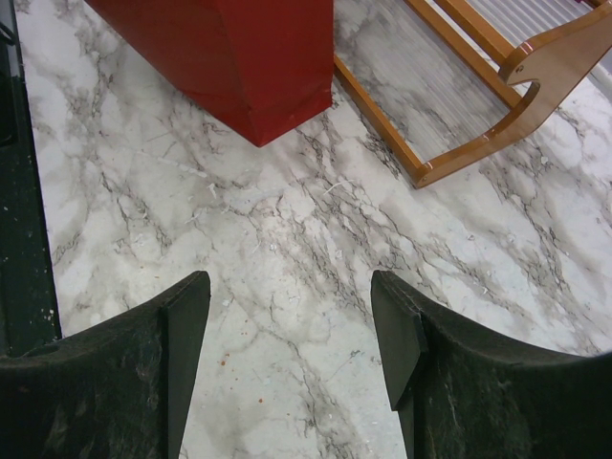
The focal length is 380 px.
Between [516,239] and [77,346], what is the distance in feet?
1.41

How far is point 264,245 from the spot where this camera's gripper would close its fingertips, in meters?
0.25

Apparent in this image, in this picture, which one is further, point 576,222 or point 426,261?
point 576,222

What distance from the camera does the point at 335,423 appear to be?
1.069 ft

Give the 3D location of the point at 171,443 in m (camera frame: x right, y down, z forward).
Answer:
(-0.038, 0.059, 0.104)

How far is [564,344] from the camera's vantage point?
0.36m

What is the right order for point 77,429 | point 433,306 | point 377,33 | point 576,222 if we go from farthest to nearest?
point 377,33 > point 576,222 > point 433,306 > point 77,429

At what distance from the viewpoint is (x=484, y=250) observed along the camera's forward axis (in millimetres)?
399

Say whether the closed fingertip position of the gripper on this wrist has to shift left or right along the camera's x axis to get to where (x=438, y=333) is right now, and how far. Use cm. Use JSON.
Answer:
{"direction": "right", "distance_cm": 3.6}

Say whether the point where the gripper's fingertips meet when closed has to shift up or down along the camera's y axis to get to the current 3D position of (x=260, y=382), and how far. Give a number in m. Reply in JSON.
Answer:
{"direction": "down", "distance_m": 0.118}

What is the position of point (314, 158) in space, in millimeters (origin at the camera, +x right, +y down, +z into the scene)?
(7, -85, 440)

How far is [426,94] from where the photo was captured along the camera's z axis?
0.49 metres

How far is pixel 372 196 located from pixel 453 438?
1.176 feet

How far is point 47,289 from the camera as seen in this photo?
36.6 cm

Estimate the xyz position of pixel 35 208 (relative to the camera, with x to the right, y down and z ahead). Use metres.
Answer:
(-0.293, -0.024, 0.401)

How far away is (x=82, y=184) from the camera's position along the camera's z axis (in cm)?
41.5

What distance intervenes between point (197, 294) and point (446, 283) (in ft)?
1.02

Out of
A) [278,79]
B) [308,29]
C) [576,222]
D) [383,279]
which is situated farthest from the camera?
[576,222]

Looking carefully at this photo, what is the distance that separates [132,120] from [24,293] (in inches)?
8.85

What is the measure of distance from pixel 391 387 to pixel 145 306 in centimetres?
7.9

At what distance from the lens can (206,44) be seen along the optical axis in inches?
13.37

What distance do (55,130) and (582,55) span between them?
559mm

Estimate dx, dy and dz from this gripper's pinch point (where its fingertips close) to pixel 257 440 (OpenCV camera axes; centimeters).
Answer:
(-3.6, 16.0, 16.9)

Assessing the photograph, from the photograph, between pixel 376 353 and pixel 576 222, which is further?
pixel 576 222

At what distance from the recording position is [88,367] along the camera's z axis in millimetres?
64

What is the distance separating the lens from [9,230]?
0.39m
